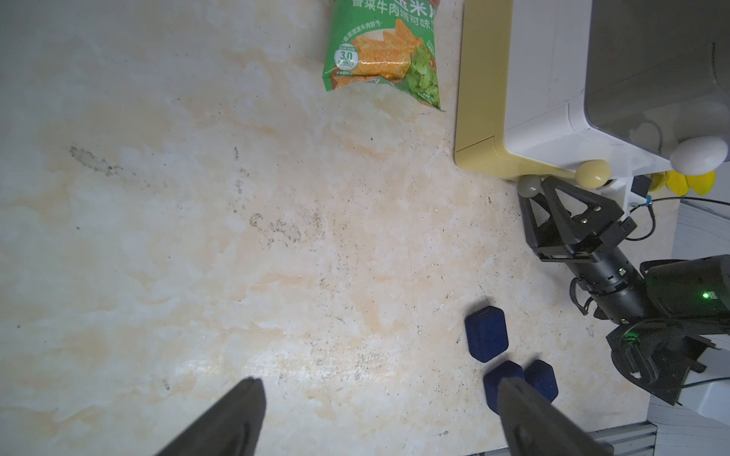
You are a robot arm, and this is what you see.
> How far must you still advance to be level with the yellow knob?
19.9 centimeters
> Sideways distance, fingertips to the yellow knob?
22.4 centimeters right
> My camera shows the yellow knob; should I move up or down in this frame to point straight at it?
up
